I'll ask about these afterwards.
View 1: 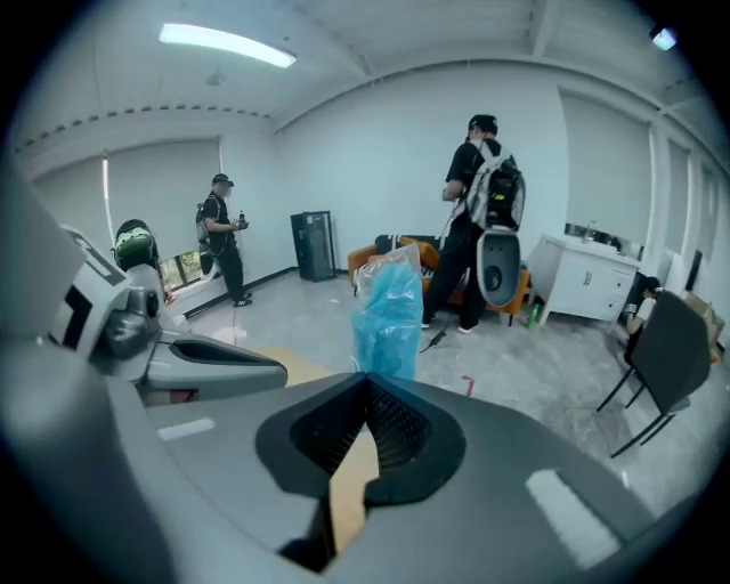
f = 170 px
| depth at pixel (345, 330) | 144 cm |
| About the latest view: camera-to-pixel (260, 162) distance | 217 cm |
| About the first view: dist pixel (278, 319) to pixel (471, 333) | 180 cm |
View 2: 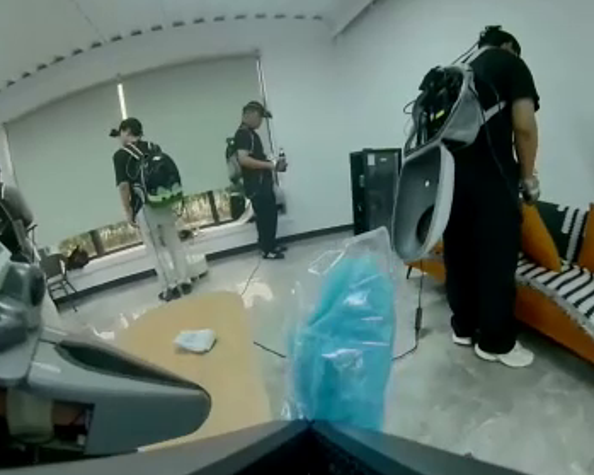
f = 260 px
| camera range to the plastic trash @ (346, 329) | 11 cm |
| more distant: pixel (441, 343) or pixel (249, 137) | pixel (249, 137) |
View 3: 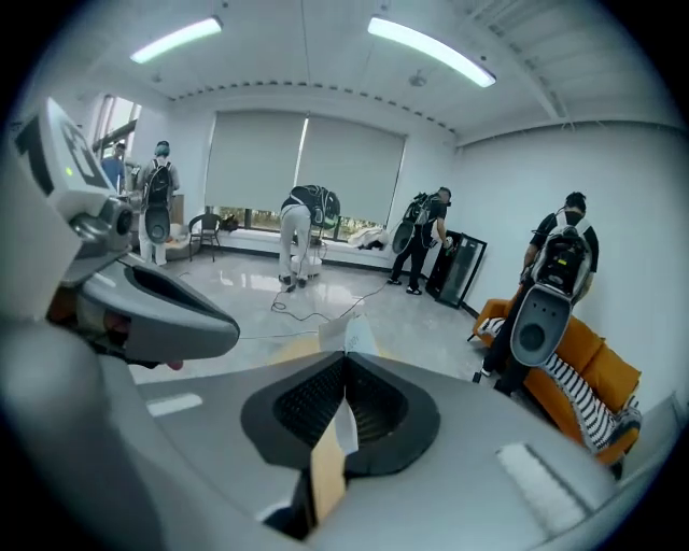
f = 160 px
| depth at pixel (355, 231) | 288 cm |
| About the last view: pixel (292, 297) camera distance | 163 cm |
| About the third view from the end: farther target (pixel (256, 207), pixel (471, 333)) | pixel (256, 207) |
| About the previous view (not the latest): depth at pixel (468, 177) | 84 cm |
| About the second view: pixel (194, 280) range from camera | 259 cm |
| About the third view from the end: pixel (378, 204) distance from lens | 200 cm |
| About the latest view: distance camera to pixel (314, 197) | 153 cm |
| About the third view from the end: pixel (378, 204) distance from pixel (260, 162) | 216 cm |
